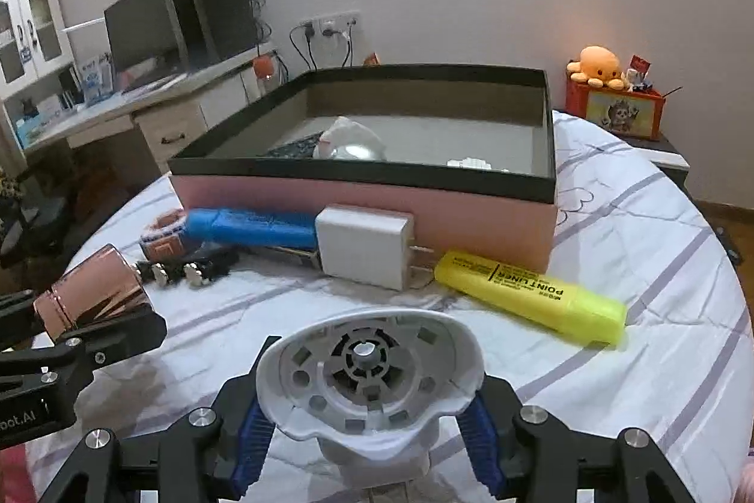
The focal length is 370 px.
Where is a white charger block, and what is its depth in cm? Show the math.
Pixel: (363, 244)
Edge pixels: (317, 240), (410, 252)
Apparent size = √((410 − 317)² + (252 − 240)²) = 94 px
Physical size ≈ 5.1 cm
Depth = focal length × physical size / apparent size = 370 × 5.1 / 94 = 20.1 cm
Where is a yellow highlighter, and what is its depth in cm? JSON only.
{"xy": [569, 309], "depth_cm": 14.9}
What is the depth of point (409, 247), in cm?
19.4
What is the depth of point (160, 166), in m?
1.14
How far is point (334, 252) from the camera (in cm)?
20.4
